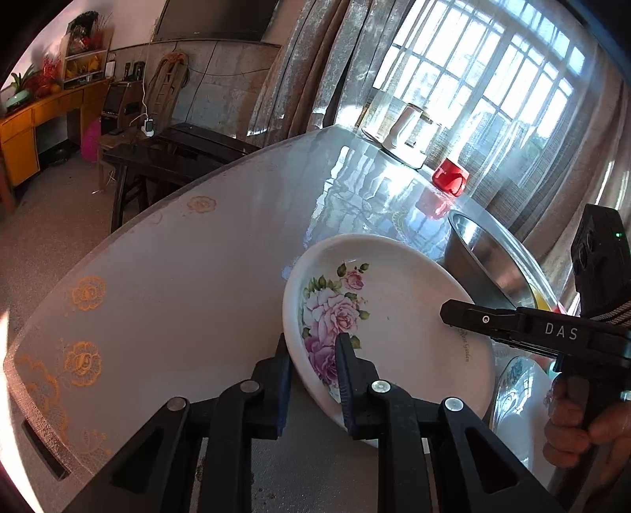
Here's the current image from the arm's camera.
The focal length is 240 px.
Say the depth of the spot at pixel (403,276). Answer in a sentence.

It's roughly 18.3 centimeters from the lens.

Hey, which is nearer the camera, the spot at pixel (394,87) or the spot at pixel (518,311)? Tell me briefly.

Should be the spot at pixel (518,311).

closer one? the spot at pixel (323,225) / the spot at pixel (346,271)
Answer in a sentence.

The spot at pixel (346,271) is in front.

How far does the spot at pixel (232,164) lie from the point of view of this shot? Answer in a sentence.

The spot at pixel (232,164) sits about 25.3 centimeters away.

Kindly provide the distance between the spot at pixel (394,87) and the spot at pixel (518,311). Tell me briefly.

Looks like 112.0 centimeters.

the depth at the spot at pixel (403,269)? Tell me briefly.

18.3 centimeters.

Tell me how far it is between the spot at pixel (323,225) and the spot at pixel (232,164). Answer in a sentence.

I'd say 13.6 centimeters.

